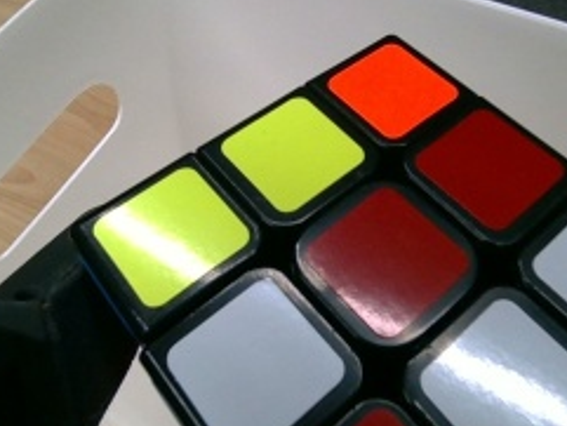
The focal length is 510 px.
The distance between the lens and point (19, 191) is 0.329 m.
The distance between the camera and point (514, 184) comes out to 0.073 m.
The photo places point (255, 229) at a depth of 0.073 m.
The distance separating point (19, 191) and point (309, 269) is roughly 0.310 m.
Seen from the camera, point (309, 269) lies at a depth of 0.069 m.
